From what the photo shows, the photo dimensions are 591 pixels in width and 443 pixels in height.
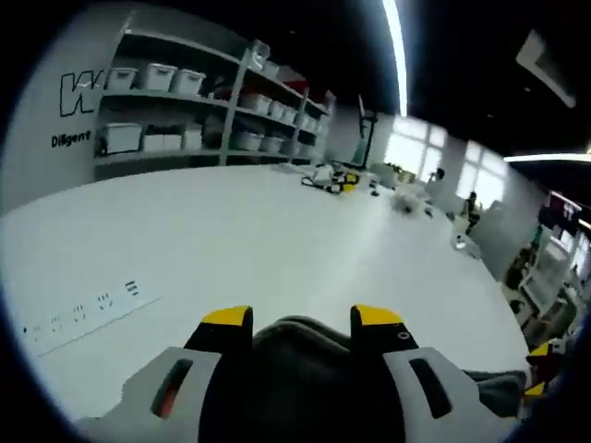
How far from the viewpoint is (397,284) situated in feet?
0.897

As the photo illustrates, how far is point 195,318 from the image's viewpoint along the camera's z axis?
15.3 cm

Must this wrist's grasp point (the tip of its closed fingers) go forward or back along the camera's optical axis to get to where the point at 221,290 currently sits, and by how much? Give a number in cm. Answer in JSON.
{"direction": "forward", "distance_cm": 7.5}

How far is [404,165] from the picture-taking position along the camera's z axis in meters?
4.863

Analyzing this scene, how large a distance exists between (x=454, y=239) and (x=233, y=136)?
2.895 m

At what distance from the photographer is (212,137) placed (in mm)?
2430

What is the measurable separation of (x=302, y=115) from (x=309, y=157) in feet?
4.166

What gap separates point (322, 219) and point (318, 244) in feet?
0.457

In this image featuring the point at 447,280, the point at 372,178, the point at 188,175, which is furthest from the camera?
the point at 372,178

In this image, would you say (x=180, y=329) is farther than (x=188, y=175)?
No

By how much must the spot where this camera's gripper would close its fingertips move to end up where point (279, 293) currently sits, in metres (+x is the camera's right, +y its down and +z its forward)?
(-0.021, 0.034, 0.095)

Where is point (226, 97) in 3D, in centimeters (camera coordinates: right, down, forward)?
(-105.1, -179.1, 229.3)

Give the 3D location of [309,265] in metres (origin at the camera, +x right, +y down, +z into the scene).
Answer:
(0.016, 0.066, 0.285)

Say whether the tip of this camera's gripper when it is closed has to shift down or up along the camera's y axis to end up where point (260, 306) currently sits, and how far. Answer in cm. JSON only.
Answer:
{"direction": "down", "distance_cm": 4.2}

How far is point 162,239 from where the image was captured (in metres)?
0.251

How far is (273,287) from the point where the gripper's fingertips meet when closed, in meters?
0.110

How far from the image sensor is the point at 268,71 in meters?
2.103

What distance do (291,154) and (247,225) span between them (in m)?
3.179

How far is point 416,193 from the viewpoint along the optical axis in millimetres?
756

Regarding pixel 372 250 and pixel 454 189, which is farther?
pixel 454 189

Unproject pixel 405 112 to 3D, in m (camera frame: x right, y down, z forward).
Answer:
(2.863, -2.920, 4.101)

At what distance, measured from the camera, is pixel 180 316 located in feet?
0.490

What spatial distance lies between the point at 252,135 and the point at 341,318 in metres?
2.735

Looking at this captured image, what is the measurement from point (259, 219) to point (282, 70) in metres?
3.975

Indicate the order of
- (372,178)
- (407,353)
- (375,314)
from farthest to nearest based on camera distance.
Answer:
1. (372,178)
2. (375,314)
3. (407,353)

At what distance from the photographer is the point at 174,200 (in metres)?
0.395
